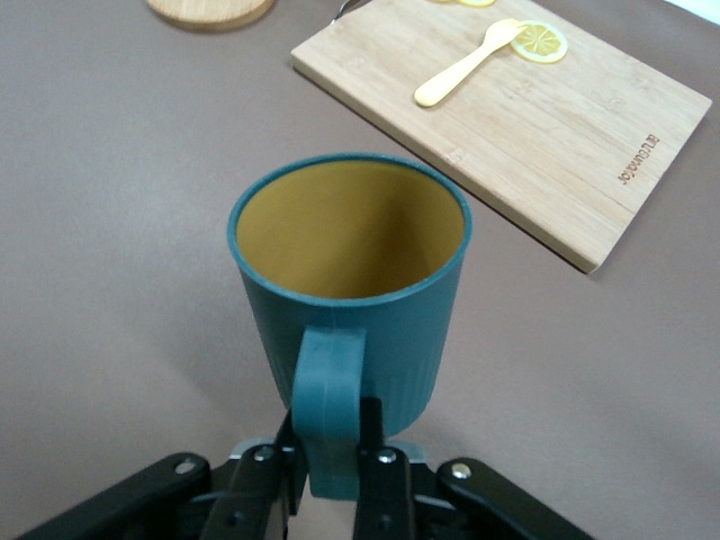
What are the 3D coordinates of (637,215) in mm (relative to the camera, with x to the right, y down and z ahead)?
(234, -51, 370)

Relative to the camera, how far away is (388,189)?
0.183m

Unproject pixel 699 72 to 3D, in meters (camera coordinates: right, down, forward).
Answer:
(0.340, -0.205, 0.440)

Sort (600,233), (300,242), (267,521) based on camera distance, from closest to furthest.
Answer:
1. (267,521)
2. (300,242)
3. (600,233)

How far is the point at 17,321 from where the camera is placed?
29.9 cm

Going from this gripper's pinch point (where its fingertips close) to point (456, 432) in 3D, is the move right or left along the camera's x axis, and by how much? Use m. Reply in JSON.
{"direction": "right", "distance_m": 0.071}

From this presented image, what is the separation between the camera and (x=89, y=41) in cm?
41.7

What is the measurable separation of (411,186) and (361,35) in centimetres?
31.2

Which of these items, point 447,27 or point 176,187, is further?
point 447,27

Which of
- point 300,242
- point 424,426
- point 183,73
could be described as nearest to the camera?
point 300,242

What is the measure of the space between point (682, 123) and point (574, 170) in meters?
0.130

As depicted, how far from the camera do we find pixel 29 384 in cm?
28.2

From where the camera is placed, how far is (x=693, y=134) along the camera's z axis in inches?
16.29

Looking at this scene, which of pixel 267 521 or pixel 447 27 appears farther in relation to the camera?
pixel 447 27

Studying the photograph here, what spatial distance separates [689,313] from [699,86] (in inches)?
9.96

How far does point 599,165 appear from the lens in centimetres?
36.9

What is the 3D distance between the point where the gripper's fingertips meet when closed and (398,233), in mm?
90

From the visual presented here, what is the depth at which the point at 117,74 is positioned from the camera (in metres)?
0.401

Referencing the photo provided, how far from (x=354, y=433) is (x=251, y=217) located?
0.284ft

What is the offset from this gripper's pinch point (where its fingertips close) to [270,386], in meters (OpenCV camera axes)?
(-0.052, 0.013, 0.127)

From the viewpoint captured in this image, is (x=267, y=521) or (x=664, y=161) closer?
(x=267, y=521)

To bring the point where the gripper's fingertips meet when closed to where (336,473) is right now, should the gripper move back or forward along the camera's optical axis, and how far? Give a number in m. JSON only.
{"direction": "back", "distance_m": 0.029}

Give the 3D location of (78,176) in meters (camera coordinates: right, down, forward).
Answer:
(-0.232, -0.080, 0.352)

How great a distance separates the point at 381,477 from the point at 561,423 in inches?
9.16

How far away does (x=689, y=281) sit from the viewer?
0.346m

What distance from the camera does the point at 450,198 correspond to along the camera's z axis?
16.3 centimetres

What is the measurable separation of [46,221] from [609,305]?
43.8cm
